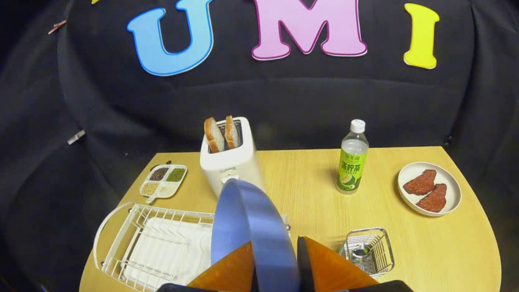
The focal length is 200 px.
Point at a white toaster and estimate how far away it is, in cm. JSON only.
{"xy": [229, 159], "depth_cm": 40.5}
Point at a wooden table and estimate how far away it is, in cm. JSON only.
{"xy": [441, 249], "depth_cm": 31.3}
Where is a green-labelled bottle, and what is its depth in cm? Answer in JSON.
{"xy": [352, 159], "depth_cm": 42.3}
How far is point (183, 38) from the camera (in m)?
0.454
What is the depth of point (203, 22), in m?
0.427
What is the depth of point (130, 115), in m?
0.632
